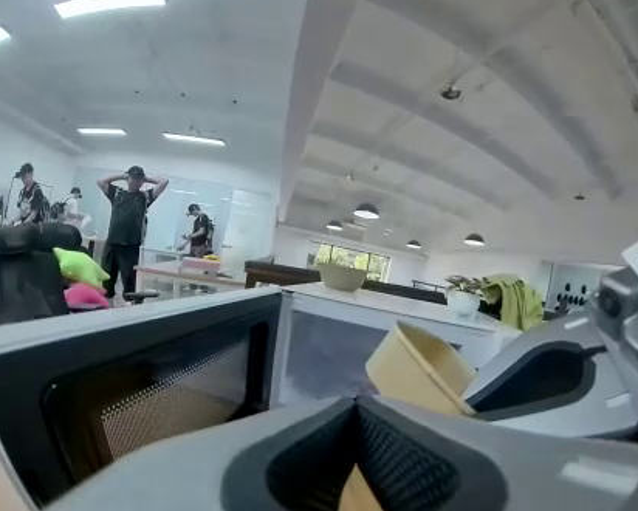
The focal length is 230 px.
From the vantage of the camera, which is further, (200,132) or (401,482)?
(200,132)

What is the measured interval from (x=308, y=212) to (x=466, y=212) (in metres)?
4.263

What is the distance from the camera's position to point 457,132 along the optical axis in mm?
3344

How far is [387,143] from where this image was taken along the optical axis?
418.6 cm

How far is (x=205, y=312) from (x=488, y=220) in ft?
22.832

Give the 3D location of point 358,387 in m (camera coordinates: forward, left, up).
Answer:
(0.385, -0.069, -0.246)

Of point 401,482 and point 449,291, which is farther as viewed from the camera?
point 449,291

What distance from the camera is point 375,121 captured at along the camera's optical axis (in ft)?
12.114

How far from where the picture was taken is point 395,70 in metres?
2.585

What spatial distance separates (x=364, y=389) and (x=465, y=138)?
4520 millimetres

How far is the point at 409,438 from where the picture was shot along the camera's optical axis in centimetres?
5.6

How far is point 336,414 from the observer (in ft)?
0.271

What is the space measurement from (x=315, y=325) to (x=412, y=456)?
1.141 ft

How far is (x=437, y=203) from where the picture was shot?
18.035 ft

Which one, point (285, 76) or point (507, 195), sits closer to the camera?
point (285, 76)

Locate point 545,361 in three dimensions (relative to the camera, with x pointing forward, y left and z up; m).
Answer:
(0.092, -0.136, -0.062)

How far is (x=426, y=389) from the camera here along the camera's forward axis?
12.2cm

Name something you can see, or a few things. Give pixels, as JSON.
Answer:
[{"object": "door", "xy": [123, 380]}]
